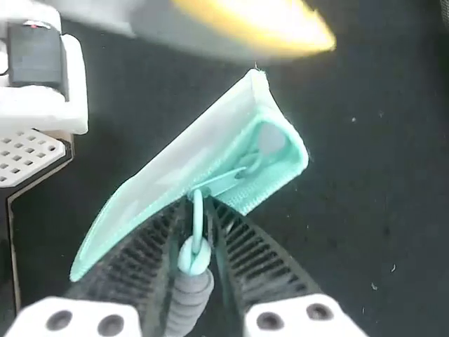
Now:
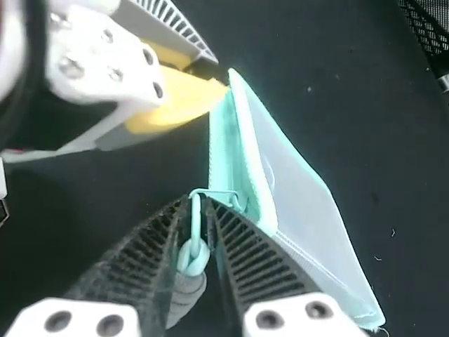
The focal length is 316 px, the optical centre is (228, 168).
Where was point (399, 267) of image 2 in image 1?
[390, 300]
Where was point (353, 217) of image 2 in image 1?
[363, 245]
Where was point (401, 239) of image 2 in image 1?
[399, 276]
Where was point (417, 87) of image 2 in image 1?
out of view
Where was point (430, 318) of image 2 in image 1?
out of view
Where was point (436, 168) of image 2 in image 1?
out of view
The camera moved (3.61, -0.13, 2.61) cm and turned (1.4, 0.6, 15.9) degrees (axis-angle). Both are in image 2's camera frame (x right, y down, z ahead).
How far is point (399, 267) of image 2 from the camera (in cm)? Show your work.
In image 1: (390, 300)
Lens distortion: small
Corrected for the turn = (390, 300) rotated by (-1.4, -0.6, -15.9) degrees = (418, 259)
Parallax in x = 418 - 399 = 19 px
Pixels from centre = 418 - 228 = 190 px
Depth = (focal length * move right - pixels from centre * move ahead) / parallax = (316 * 3.61 - 190 * 2.61) / 19 = (1140.76 - 495.9) / 19 = 644.86 / 19 = 33.9 cm
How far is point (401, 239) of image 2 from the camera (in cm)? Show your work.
In image 1: (399, 276)
Lens distortion: small
Corrected for the turn = (399, 276) rotated by (-1.4, -0.6, -15.9) degrees = (420, 233)
Parallax in x = 420 - 401 = 19 px
Pixels from centre = 420 - 228 = 192 px
Depth = (focal length * move right - pixels from centre * move ahead) / parallax = (316 * 3.61 - 192 * 2.61) / 19 = (1140.76 - 501.12) / 19 = 639.64 / 19 = 33.7 cm
